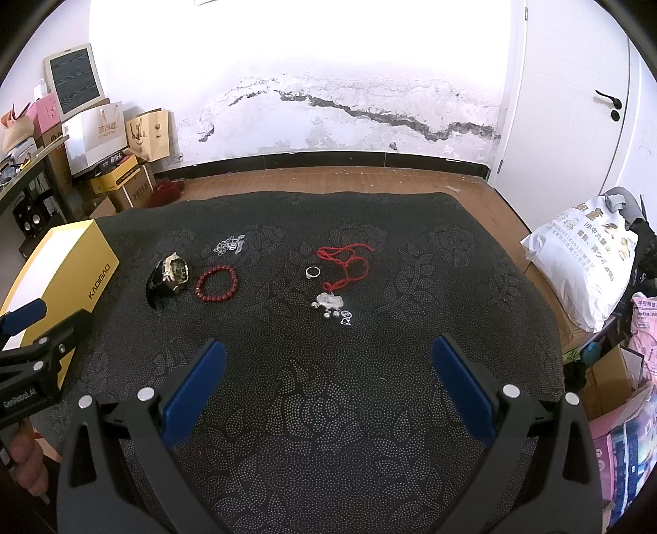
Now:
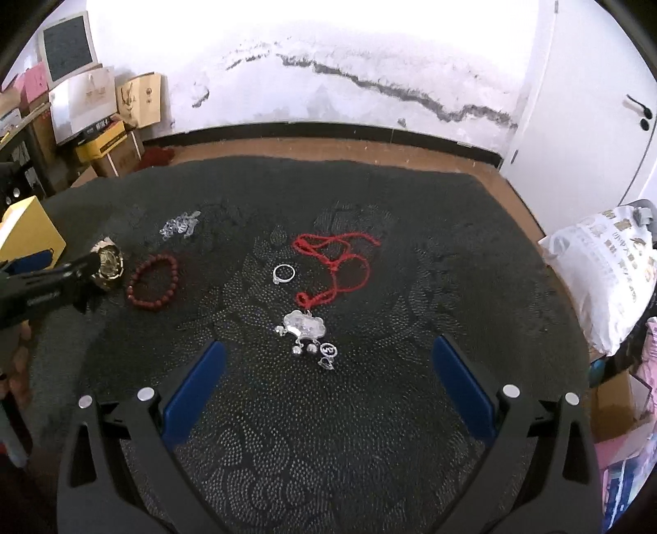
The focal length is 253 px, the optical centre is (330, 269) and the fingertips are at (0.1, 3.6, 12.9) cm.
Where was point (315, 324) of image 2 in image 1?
[337, 300]
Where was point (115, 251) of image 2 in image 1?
[182, 263]
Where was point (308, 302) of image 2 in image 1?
[331, 287]
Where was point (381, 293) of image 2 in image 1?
[377, 280]
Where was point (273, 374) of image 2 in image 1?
[312, 331]
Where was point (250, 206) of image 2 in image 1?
[281, 229]
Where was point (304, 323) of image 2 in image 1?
[330, 299]
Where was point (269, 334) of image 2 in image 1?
[307, 309]
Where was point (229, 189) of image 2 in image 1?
[262, 218]
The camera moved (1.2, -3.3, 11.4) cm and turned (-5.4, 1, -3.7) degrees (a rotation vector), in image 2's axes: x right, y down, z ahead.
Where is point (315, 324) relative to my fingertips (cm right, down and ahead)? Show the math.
Match in image 1: (337, 300)
Lens distortion: small
Without the rotation = (337, 300) rotated by (5.4, -1, 3.7) degrees = (331, 276)
Parallax in y = 276 − 324 = -48 px
Pixels from centre = 276 − 269 = 7 px
Depth = (focal length × move down − pixels from centre × move ahead) ÷ parallax = (253 × (-3.3) − 7 × 11.4) ÷ (-48) = (-834.9 − 79.8) ÷ (-48) = -914.7 ÷ (-48) = 19.1 cm
Right of the camera ≈ -1.1 cm
Down from the camera ≈ 4.3 cm
Offset = (right, down, depth) − fingertips = (-1.1, 4.3, 19.1) − (0.1, 3.6, 12.9) = (-1.2, 0.7, 6.2) cm
Is that point where the fingertips would close? no
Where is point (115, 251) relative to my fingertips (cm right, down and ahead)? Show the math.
Match in image 1: (182, 263)
Lens distortion: too large to triangulate
Estimated depth ≈ 19.6 cm
Right of the camera ≈ -23.0 cm
Down from the camera ≈ -1.9 cm
Offset = (right, down, depth) − fingertips = (-23.0, -1.9, 19.6) − (0.1, 3.6, 12.9) = (-23.1, -5.5, 6.7) cm
Is that point where the fingertips would close? no
